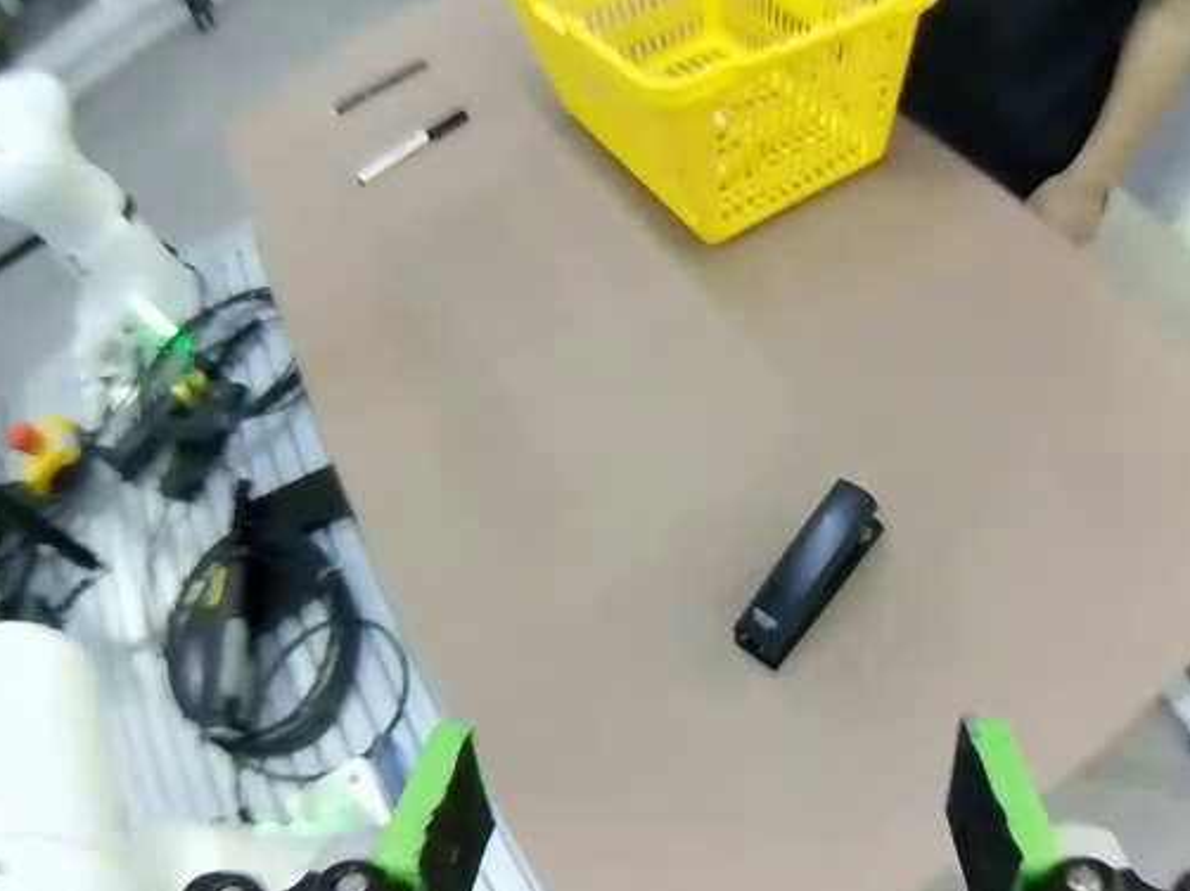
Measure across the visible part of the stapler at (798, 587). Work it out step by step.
Physical size ≈ 11.8 cm
Opposite edges: (750, 652), (869, 493)
Size in pixels = √((869 - 750)² + (652 - 493)²) = 199 px
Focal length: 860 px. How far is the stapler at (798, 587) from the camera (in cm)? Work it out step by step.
Distance = focal length · physical size / size in pixels = 860 · 11.8 / 199 = 51.0 cm
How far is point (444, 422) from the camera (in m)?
0.64
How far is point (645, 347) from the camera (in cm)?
65.3
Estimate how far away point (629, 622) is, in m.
0.54
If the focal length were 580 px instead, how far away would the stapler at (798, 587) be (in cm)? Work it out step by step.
Distance = focal length · physical size / size in pixels = 580 · 11.8 / 199 = 34.4 cm
